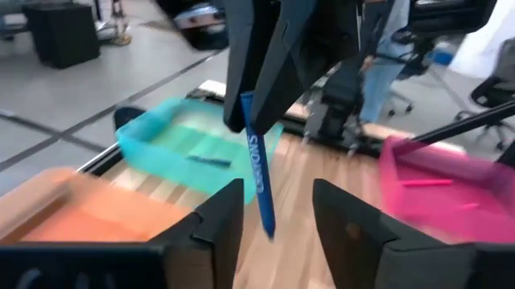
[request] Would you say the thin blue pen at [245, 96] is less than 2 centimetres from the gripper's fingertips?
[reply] No.
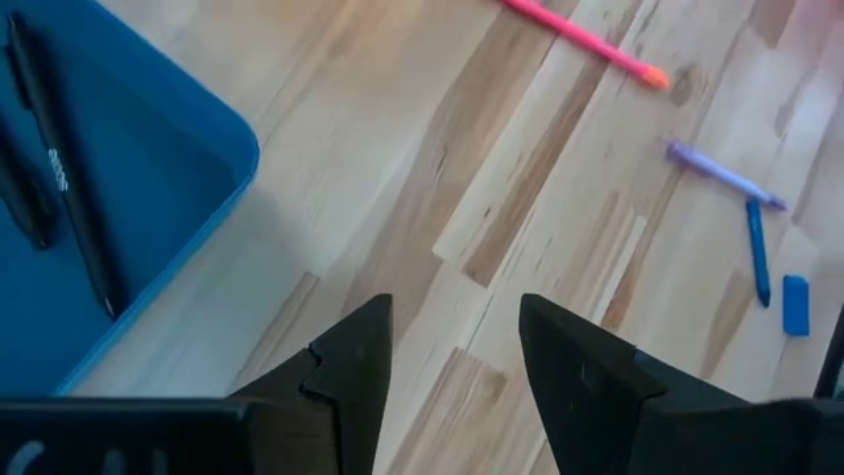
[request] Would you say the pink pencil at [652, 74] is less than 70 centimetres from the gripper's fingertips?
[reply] Yes.
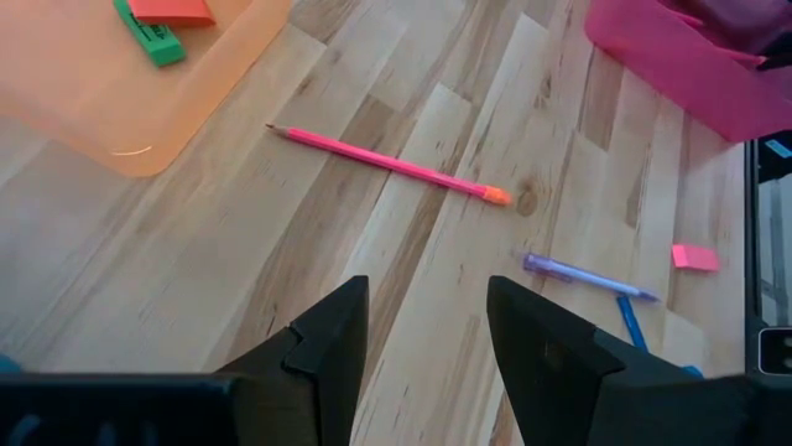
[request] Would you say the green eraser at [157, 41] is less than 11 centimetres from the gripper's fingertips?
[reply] No.
